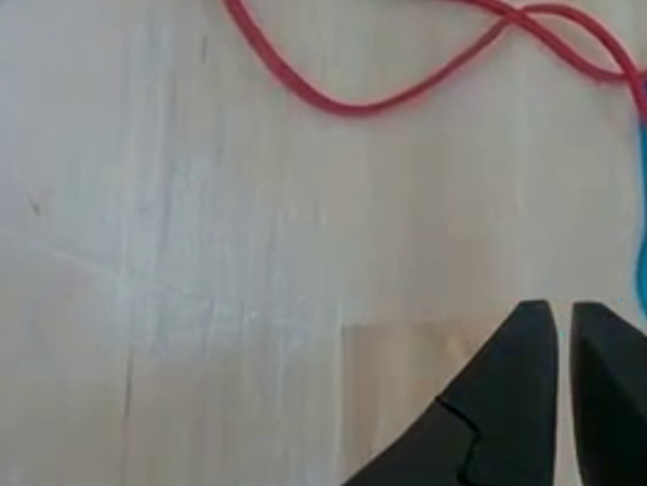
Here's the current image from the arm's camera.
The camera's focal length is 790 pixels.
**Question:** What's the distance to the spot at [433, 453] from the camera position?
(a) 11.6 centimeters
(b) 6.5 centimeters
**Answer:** (b)

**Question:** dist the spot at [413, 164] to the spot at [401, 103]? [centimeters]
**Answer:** 1.4 centimeters.

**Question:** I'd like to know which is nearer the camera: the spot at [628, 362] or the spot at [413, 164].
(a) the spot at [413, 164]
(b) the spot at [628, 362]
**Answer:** (b)

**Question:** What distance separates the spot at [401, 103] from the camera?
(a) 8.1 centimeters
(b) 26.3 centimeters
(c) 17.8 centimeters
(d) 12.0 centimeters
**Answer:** (c)

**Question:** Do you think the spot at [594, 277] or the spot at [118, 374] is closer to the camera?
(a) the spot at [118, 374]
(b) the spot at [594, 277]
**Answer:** (a)

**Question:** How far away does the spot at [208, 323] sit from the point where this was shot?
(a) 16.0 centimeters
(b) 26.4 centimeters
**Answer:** (a)

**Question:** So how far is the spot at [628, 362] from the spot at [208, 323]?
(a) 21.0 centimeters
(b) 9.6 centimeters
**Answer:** (b)

